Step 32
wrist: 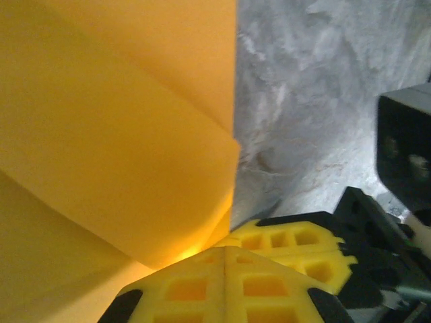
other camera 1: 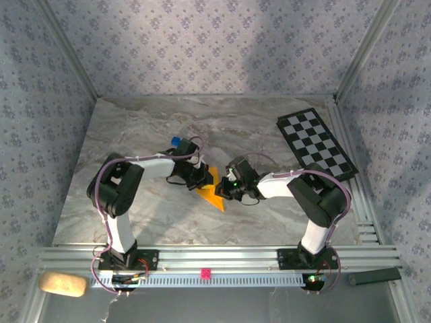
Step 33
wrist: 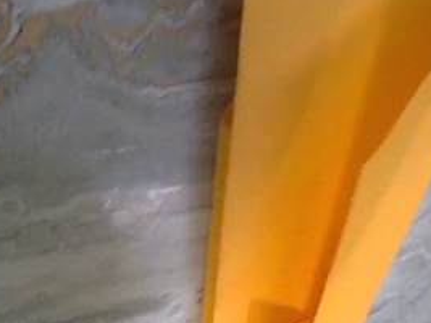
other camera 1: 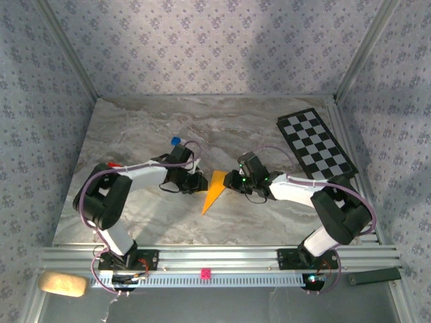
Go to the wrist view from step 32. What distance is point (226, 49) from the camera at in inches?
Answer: 3.2 inches
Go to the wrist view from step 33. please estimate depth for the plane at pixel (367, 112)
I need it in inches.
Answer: 4.6 inches
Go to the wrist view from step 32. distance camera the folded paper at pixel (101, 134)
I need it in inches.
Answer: 2.5 inches
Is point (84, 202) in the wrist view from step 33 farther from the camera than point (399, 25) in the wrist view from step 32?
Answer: no
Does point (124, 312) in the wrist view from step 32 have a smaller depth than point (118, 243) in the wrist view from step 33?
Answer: yes
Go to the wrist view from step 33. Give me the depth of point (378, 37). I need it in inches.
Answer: 4.5 inches
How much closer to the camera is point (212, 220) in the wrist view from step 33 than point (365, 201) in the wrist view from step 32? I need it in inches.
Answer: 1.2 inches
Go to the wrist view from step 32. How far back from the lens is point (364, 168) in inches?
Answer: 11.3 inches
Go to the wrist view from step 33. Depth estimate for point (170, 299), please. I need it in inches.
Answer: 4.2 inches
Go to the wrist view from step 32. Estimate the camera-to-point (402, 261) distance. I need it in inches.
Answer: 4.0 inches
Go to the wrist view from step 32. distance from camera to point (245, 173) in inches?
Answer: 4.7 inches
